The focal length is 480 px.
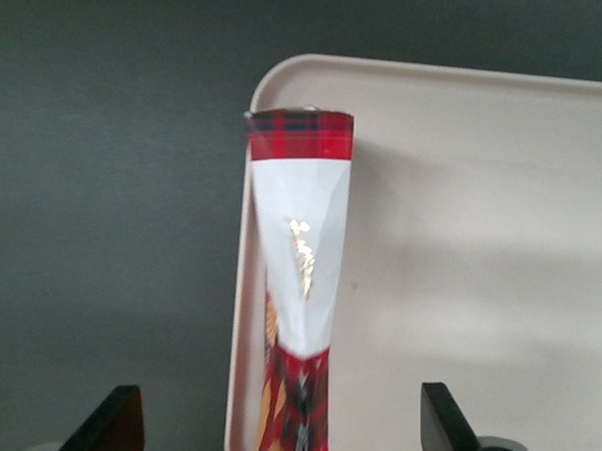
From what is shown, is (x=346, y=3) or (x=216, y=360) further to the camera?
(x=216, y=360)

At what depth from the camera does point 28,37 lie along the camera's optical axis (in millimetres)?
280

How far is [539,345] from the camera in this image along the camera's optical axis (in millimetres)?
280

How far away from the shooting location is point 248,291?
0.286 meters

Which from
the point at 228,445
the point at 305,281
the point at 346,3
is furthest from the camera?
the point at 228,445

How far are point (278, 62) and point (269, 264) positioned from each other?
14.2 cm

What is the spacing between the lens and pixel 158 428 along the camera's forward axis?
298 millimetres

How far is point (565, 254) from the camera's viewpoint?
27.5 centimetres

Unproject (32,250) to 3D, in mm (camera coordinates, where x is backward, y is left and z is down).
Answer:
(-291, 162, 15)

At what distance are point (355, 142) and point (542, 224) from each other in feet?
0.389

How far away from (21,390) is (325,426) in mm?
218

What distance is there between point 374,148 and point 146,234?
144 mm

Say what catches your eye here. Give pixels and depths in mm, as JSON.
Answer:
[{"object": "red cookie box", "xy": [300, 229], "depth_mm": 173}, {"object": "cream tray", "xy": [532, 242], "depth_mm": 275}]

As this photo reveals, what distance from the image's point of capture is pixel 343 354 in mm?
287

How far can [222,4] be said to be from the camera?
0.272 metres

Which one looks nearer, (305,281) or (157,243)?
(305,281)

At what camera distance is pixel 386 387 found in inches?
11.30

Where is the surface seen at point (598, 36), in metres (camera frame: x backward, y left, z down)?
(-0.264, -0.167, -0.106)
